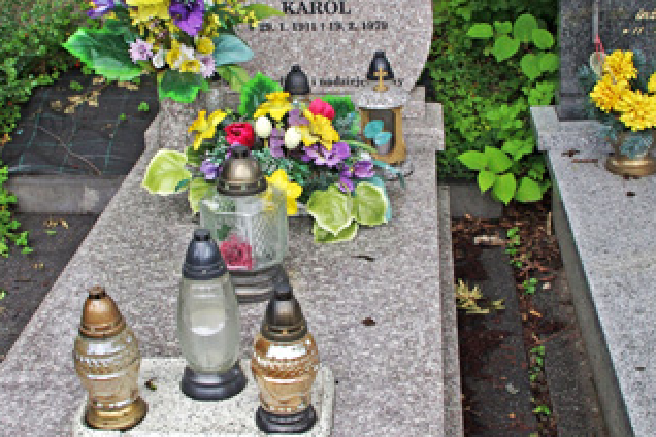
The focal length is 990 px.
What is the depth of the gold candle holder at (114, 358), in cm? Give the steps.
Opposite edges: (95, 285), (119, 431)
Actual size ~ 25.5 cm
Size in pixels = sqrt((119 - 95)**2 + (431 - 285)**2) = 148 px
Distance from the camera = focal length * actual size / size in pixels = 990 * 25.5 / 148 = 170.6 cm
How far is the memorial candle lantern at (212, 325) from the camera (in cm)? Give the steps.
Opposite edges: (203, 228), (213, 400)
Actual size ~ 30.0 cm
Size in pixels = sqrt((213 - 203)**2 + (400 - 228)**2) = 172 px
Distance from the camera = focal length * actual size / size in pixels = 990 * 30.0 / 172 = 172.7 cm
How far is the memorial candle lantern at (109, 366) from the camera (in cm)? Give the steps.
Opposite edges: (98, 285), (116, 431)
Actual size ~ 25.3 cm
Size in pixels = sqrt((116 - 98)**2 + (431 - 285)**2) = 147 px
Distance from the camera = focal length * actual size / size in pixels = 990 * 25.3 / 147 = 170.4 cm
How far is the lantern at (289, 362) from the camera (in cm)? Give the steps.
Opposite edges: (285, 272), (285, 434)
Actual size ~ 27.3 cm
Size in pixels = 434 - 272 = 162 px
Distance from the camera = focal length * actual size / size in pixels = 990 * 27.3 / 162 = 166.8 cm
